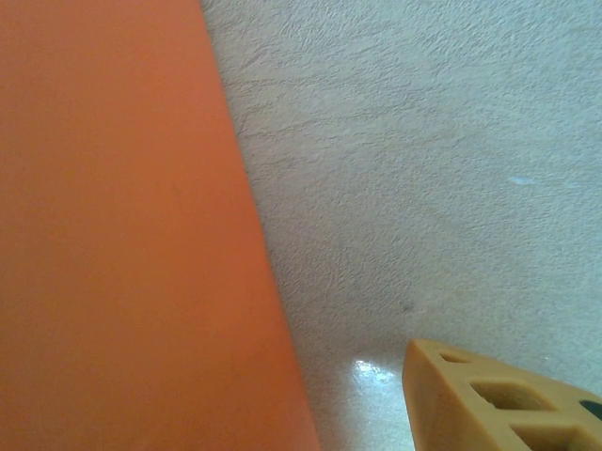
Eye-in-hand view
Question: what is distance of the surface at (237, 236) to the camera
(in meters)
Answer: The depth is 0.088 meters.

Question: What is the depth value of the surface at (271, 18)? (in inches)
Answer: I'd say 3.3 inches.

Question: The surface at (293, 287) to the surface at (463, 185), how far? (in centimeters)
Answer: I get 4.8 centimeters.

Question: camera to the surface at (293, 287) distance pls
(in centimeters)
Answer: Estimated at 9.7 centimeters.

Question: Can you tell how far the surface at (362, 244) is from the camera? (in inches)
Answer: Its depth is about 3.5 inches.

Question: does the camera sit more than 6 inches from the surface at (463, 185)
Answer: Nope

